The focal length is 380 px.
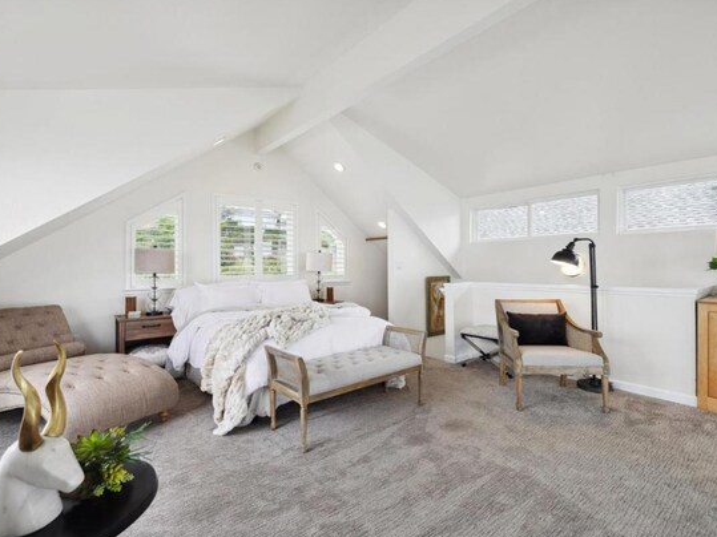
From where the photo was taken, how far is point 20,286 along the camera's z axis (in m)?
3.85

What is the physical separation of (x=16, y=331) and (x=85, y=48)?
244cm

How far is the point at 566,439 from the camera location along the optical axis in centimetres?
265

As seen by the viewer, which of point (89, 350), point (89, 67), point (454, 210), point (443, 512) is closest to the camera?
point (443, 512)

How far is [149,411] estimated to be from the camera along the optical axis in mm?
2821

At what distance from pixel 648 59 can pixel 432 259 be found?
3.42m

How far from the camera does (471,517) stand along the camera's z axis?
1847 mm

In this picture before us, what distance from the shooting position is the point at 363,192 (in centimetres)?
556

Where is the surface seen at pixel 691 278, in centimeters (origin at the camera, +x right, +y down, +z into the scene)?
(340, 10, 387)

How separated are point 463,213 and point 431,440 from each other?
3.94m

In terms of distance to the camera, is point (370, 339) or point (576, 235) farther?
point (576, 235)

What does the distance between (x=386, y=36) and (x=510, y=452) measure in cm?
313

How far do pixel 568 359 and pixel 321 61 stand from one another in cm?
337

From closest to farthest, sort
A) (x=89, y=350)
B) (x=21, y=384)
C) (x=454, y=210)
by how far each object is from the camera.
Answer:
1. (x=21, y=384)
2. (x=89, y=350)
3. (x=454, y=210)

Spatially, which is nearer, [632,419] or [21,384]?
[21,384]

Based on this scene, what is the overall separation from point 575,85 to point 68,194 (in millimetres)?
4270

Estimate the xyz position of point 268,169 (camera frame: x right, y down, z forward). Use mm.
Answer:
(-1340, -1468, 5718)

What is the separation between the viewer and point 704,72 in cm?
290

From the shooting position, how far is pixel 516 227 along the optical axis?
5.33m

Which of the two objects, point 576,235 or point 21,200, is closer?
point 21,200

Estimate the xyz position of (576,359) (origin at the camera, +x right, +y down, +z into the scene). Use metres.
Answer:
(1.81, 0.76, 3.14)

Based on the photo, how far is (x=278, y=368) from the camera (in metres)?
2.86

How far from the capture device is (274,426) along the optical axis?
113 inches
